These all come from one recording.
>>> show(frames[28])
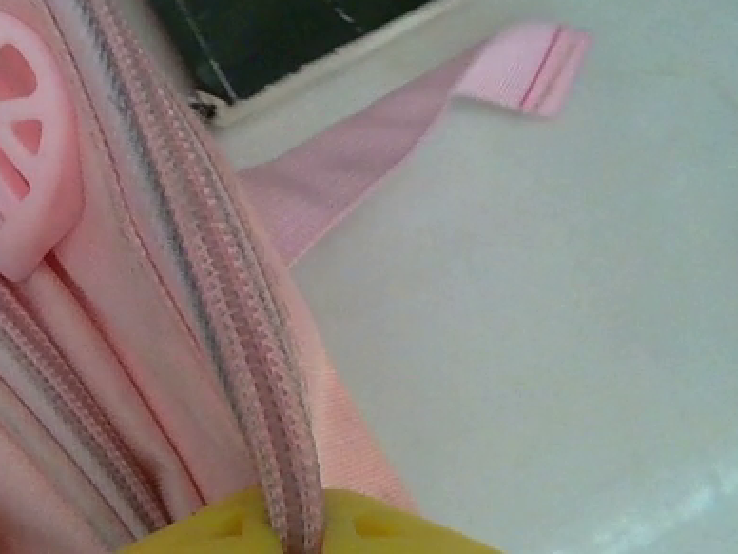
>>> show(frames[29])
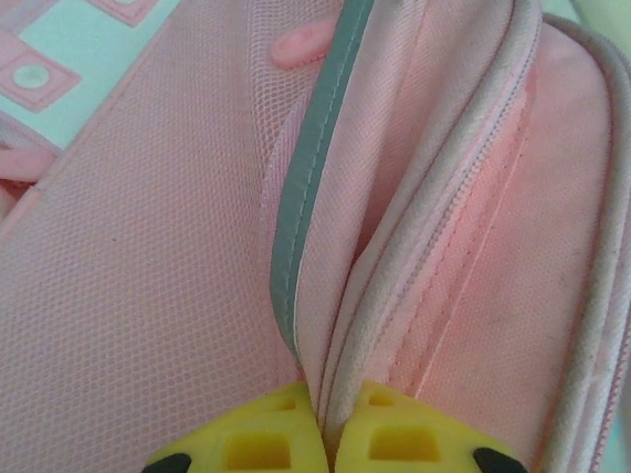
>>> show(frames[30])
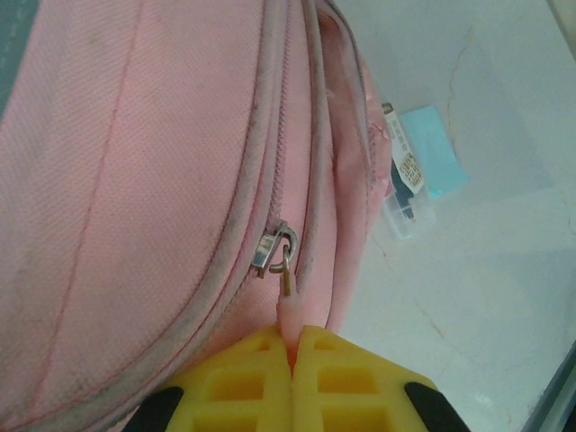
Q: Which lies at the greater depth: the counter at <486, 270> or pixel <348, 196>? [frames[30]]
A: the counter at <486, 270>
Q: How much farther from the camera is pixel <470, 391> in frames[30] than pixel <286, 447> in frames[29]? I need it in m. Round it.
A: 0.21 m
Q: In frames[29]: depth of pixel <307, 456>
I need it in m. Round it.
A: 0.06 m
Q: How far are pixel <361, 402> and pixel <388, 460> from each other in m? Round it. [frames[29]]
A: 0.01 m
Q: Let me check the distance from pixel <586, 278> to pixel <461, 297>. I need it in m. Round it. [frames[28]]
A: 0.04 m
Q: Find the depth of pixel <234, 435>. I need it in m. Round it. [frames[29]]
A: 0.07 m
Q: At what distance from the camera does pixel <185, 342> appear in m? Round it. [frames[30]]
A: 0.07 m
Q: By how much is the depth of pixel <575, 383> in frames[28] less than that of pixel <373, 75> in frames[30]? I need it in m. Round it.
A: 0.07 m
